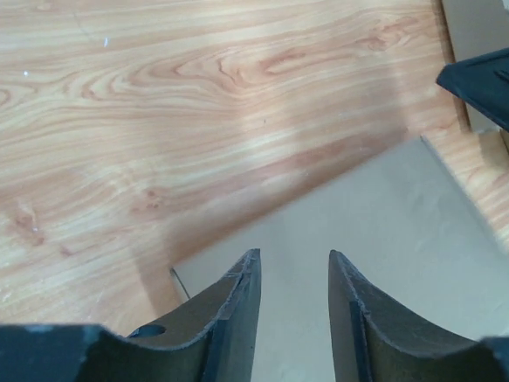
### How much approach distance remains between the fingertips and the cardboard box blank at 395,214, in centimeters? Roughly is fine. Say it as you would aloud.
seventeen centimetres

### Does the cardboard box blank at 395,214 lie on the left-hand or right-hand side of the gripper?
right

